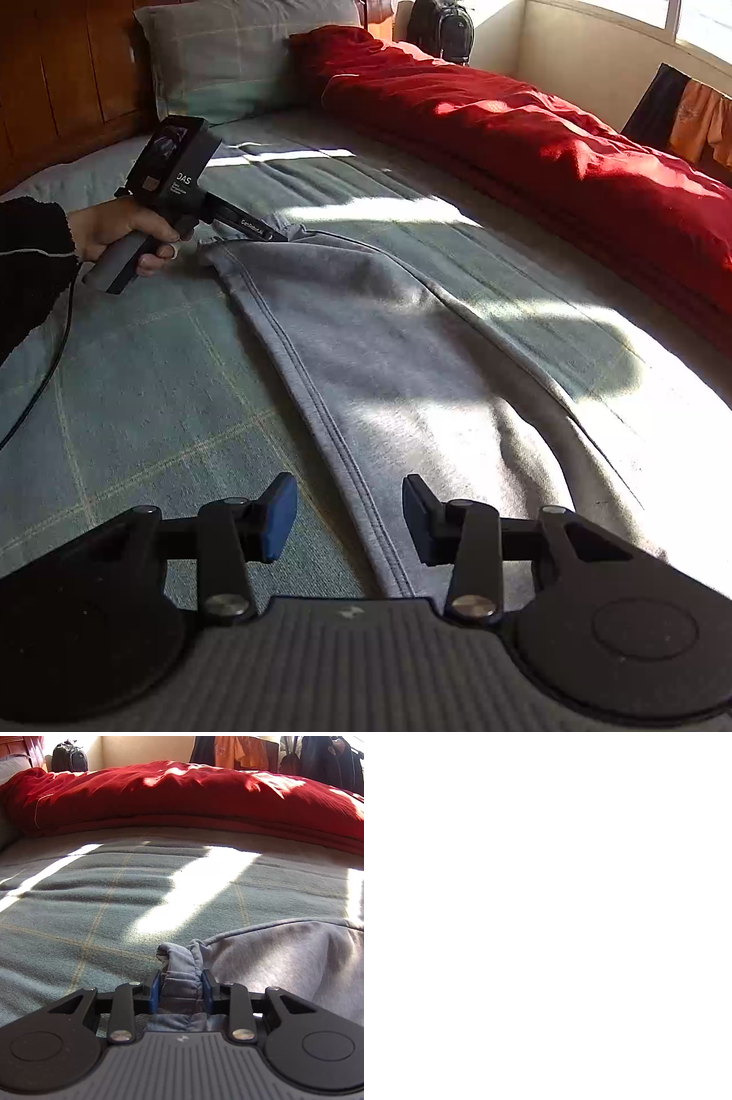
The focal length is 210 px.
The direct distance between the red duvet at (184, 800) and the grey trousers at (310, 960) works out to 39.4 cm.
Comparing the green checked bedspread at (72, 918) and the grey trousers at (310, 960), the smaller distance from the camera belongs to the grey trousers.
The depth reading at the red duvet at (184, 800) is 40.2 cm.
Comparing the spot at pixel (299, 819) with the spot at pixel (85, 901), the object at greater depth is the spot at pixel (299, 819).
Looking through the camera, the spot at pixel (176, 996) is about 12.9 cm away.
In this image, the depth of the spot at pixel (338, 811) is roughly 36.1 cm.
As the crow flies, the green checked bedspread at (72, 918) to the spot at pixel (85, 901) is 3.2 cm.
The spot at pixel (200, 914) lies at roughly 22.0 cm from the camera.
